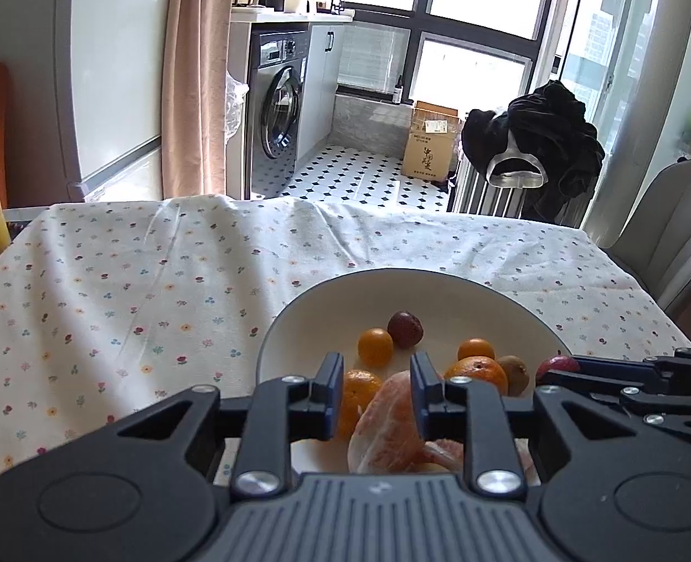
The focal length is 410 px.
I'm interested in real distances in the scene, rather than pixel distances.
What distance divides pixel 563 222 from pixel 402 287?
113.4cm

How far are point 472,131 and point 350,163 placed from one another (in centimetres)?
147.4

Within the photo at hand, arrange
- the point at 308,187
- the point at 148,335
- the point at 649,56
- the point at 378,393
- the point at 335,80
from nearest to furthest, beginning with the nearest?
the point at 378,393
the point at 148,335
the point at 649,56
the point at 308,187
the point at 335,80

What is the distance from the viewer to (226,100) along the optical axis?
1124 mm

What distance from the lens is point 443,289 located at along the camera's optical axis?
0.30m

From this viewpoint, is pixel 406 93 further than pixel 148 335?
Yes

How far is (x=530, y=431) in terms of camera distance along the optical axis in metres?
0.09

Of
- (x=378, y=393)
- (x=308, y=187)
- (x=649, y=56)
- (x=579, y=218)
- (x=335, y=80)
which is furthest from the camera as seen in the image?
(x=335, y=80)

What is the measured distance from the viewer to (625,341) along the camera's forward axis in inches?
12.58

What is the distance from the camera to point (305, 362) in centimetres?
24.8

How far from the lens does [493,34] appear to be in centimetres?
216.4

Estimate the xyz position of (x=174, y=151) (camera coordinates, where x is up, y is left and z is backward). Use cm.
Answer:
(35.6, 48.7, -104.8)

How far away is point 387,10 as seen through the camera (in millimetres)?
2246

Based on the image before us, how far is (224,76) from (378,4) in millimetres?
1779

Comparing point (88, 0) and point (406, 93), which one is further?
point (406, 93)

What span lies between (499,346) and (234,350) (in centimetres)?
18.6

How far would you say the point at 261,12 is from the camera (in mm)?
1247

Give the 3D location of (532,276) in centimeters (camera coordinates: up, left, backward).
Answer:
(0.3, -19.1, -39.1)

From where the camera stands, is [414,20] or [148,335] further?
[414,20]

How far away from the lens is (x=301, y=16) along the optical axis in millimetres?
1539

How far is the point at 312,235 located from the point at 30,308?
0.27 meters

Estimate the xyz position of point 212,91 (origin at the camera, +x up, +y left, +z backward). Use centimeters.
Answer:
(54.2, 39.7, -106.6)

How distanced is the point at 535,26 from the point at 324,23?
4.396ft
